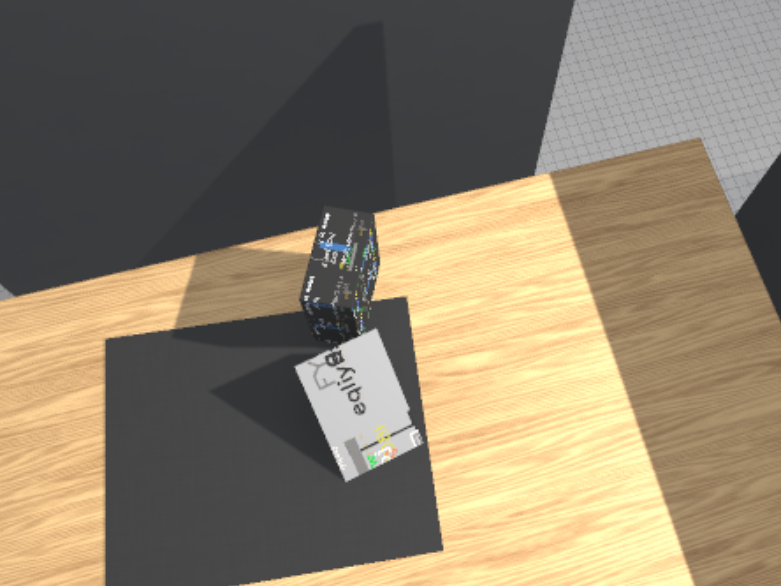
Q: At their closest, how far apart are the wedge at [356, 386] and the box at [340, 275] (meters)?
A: 0.012
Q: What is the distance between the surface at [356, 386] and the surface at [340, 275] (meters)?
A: 0.094
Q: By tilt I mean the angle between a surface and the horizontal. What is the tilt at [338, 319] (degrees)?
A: 90
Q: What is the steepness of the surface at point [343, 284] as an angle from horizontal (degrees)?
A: 0
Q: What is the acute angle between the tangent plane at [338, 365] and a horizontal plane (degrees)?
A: 40
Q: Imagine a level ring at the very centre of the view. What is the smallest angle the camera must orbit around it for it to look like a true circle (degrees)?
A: 20
